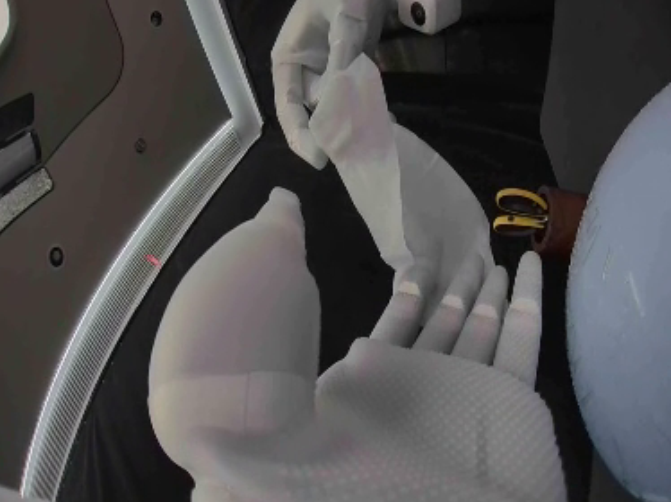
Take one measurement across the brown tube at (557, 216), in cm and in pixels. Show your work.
Physical size ≈ 7.7 cm
Opposite edges: (548, 256), (563, 191)
Size in the image = √((563 - 548)² + (256 - 191)²) = 67 px
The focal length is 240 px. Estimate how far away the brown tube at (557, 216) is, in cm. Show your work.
Distance from the camera = focal length × physical size / size in the image = 240 × 7.7 / 67 = 27.6 cm
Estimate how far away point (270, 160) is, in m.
1.443
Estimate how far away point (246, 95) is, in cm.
146.5
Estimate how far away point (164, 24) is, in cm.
88.9
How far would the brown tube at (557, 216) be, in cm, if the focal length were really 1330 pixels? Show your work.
Distance from the camera = focal length × physical size / size in the image = 1330 × 7.7 / 67 = 152.9 cm
